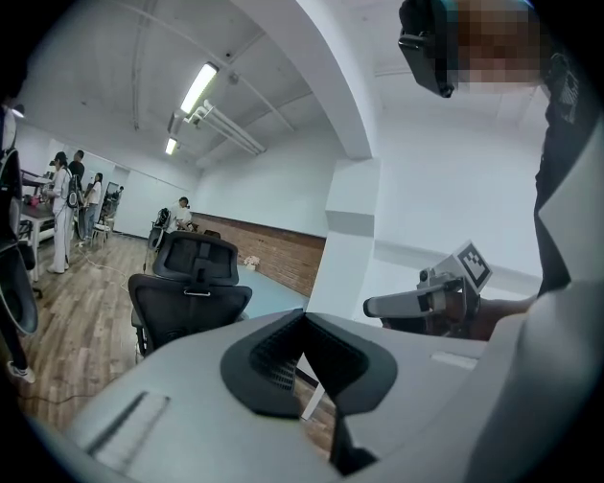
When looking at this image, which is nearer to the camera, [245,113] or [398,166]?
[398,166]

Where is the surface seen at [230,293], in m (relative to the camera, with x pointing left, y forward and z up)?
(0.304, 0.564, -0.222)

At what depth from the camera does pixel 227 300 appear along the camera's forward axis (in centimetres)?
57.0

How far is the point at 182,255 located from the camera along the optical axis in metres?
0.454

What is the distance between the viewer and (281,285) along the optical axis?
1.737 metres

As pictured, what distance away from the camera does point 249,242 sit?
7.452 ft

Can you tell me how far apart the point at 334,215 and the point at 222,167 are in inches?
144.81

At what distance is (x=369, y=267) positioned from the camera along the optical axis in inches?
43.86

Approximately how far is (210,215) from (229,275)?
3287mm

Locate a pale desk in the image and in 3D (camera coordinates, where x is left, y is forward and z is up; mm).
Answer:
(269,290), at (333, 1443, -512)

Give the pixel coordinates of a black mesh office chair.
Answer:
(189, 287)

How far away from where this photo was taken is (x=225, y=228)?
9.281 feet

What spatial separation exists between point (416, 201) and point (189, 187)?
624.8 cm

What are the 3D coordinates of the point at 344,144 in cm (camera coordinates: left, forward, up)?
(-35.0, 104.9, 80.8)

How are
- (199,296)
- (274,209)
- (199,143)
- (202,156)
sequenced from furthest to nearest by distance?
(202,156) > (199,143) > (274,209) > (199,296)

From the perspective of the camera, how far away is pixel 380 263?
109.9cm

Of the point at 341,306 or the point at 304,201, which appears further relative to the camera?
the point at 304,201

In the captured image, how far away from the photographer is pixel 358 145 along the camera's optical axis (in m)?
1.005

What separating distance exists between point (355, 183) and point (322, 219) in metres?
0.501
